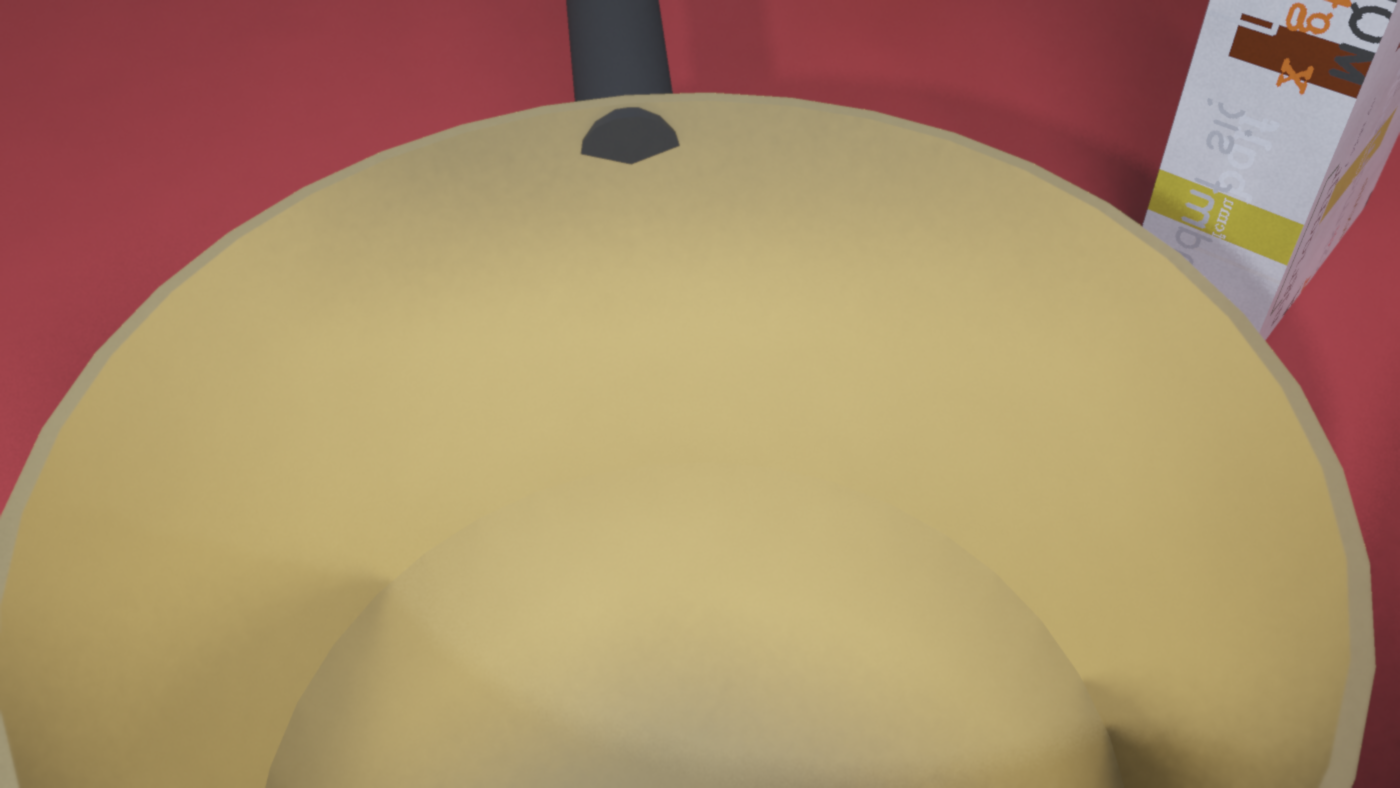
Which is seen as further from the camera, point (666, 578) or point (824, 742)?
point (666, 578)

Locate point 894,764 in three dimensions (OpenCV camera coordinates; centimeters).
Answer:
(4.3, 8.2, 27.1)

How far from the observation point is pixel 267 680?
0.269 m

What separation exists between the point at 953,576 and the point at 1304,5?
0.522 feet

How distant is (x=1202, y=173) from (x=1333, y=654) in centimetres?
19.6

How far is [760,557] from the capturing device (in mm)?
311

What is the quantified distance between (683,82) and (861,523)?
22.5cm

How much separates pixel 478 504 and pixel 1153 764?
0.171 meters

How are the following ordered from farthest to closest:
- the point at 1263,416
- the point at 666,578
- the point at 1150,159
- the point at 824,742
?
the point at 1150,159
the point at 666,578
the point at 824,742
the point at 1263,416

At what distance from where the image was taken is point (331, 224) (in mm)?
243

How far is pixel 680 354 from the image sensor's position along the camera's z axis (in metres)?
0.305

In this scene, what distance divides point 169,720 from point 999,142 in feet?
1.096

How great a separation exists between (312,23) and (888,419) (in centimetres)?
33.7

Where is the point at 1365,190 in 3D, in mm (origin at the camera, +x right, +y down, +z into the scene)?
(212, -65, 391)

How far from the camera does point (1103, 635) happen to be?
27.0cm

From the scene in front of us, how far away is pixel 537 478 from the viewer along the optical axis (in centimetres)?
32.4

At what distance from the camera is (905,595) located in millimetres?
302

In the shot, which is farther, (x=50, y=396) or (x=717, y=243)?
(x=50, y=396)

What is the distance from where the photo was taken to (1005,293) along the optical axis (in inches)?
10.10

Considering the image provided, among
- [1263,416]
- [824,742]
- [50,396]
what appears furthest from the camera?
[50,396]

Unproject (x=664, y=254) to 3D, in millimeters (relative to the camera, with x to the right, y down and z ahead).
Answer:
(-8, -32, 284)

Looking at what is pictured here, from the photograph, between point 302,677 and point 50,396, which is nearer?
point 302,677

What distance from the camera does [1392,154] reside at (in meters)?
0.432
